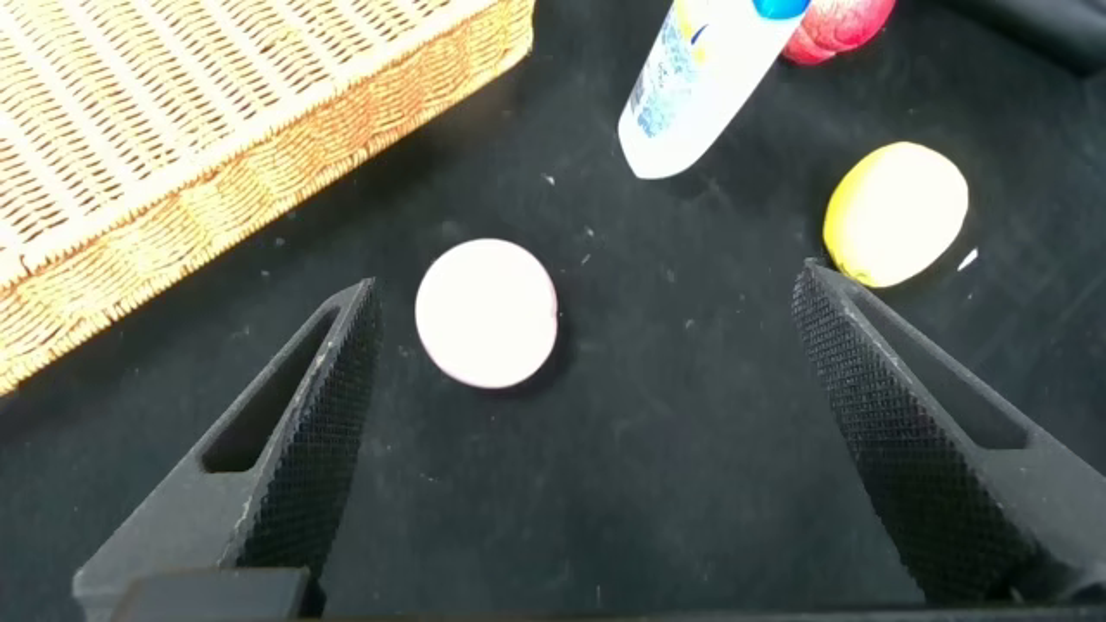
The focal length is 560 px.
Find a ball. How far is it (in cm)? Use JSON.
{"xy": [488, 311], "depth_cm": 25.0}
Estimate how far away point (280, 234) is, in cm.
28.4
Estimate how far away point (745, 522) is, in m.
0.28
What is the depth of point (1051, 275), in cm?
34.7
